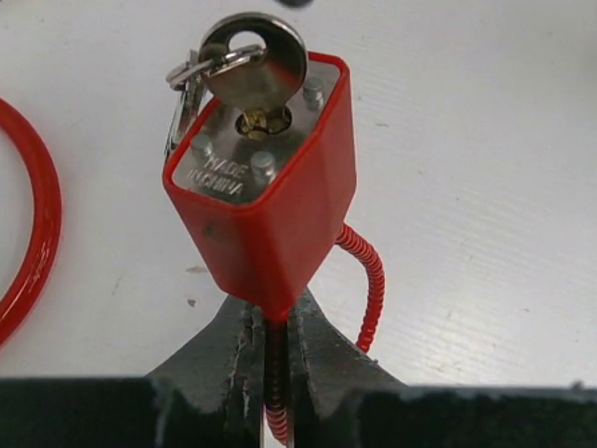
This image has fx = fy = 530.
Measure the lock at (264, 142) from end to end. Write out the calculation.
Real size ≈ 4.6 cm
Opposite edges: (242, 298), (282, 21)
Apparent size = √((282 − 242)² + (298 − 21)²) = 280 px
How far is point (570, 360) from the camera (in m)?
0.257
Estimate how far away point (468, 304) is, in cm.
26.2
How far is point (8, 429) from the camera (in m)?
0.033
